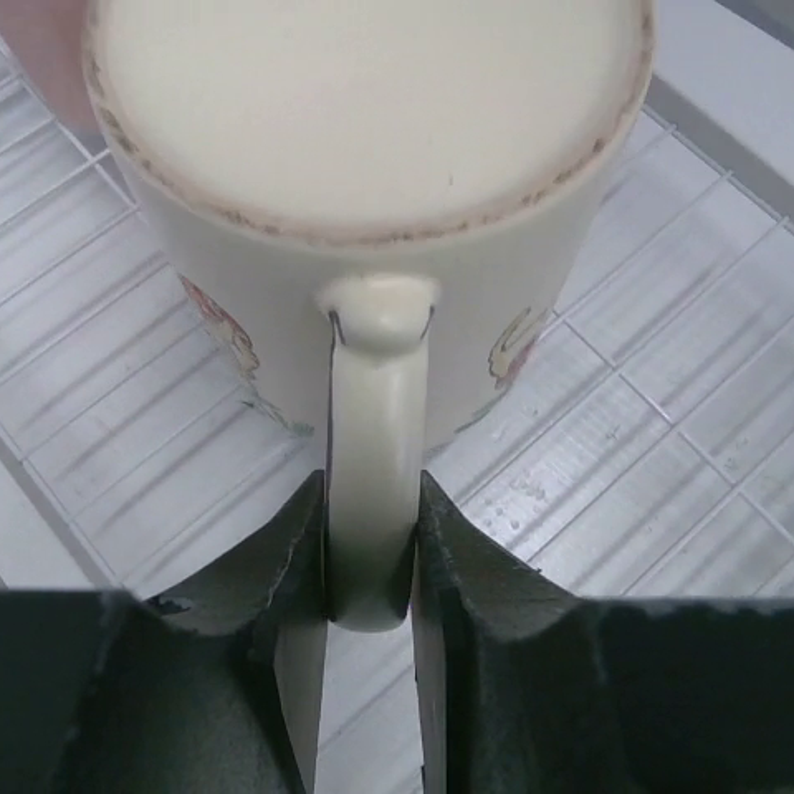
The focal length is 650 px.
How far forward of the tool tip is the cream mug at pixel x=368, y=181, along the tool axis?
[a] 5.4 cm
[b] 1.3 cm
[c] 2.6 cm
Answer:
b
